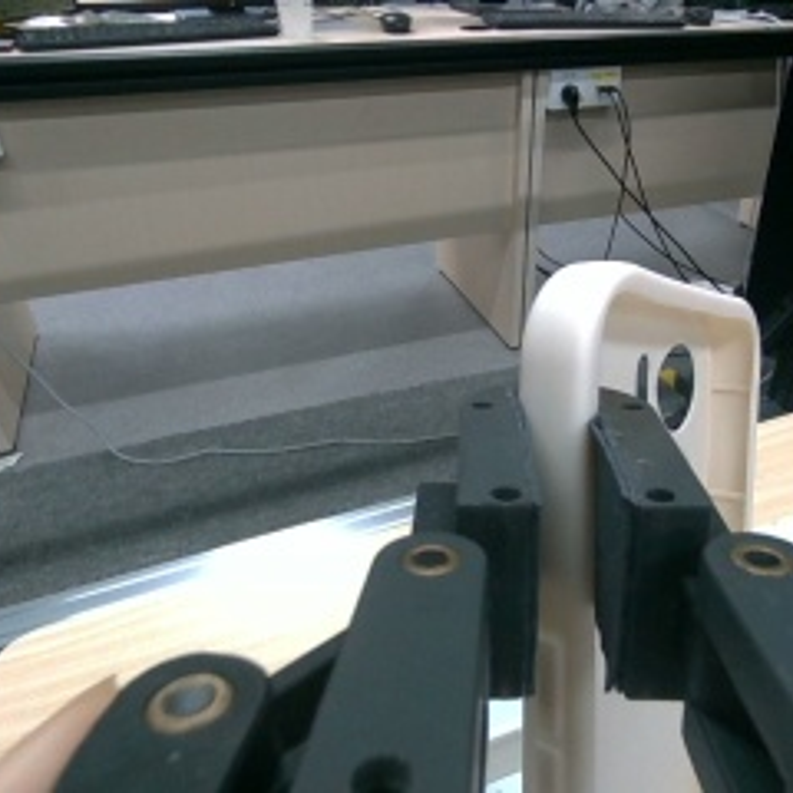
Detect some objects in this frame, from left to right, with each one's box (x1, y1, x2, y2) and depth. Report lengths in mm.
1. black keyboard: [17, 13, 281, 53], 1201 mm
2. white power outlet: [545, 66, 621, 112], 1512 mm

